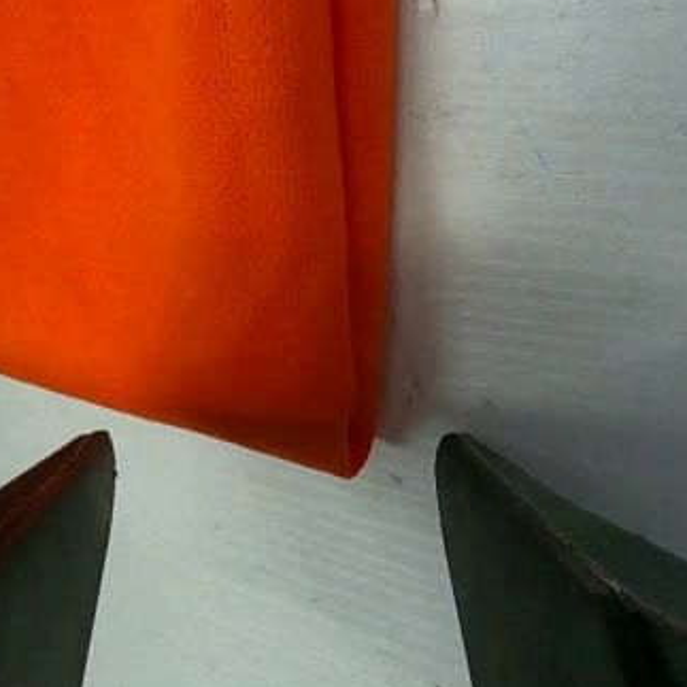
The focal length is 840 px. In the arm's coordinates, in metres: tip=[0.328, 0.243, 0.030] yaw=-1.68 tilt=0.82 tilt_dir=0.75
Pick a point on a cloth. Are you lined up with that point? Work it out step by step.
Cloth: at (64, 75)
Spot straight below the gripper: (295, 442)
Gap right in the image: about -0.049 m
Gap up in the image: about 0.063 m
Image right, in the arm's axes = (cos(yaw), sin(yaw)) = (cos(-1.68), sin(-1.68)) = (-0.109, -0.994)
Image up, in the arm's axes = (-sin(yaw), cos(yaw)) = (0.994, -0.109)
Move = gap right * image right + gap up * image up = -0.049 * (-0.109, -0.994) + 0.063 * (0.994, -0.109) = (0.068, 0.042) m
Target = tip + move = (0.328, 0.243) + (0.068, 0.042) = (0.396, 0.285) m
Length of the move = sqrt(0.068^2 + 0.042^2) = 0.080 m
Lined up (within 0.02 m)? 0.080 >= 0.02, so no
